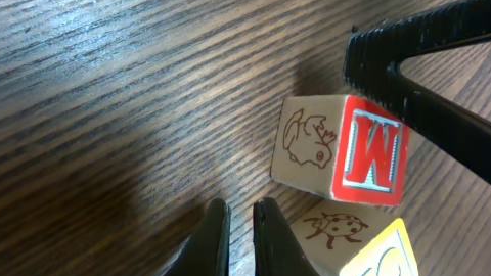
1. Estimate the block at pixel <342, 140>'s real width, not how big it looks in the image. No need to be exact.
3 cm.
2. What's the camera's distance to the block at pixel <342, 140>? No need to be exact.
9 cm.
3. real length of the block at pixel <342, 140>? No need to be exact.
4 cm.
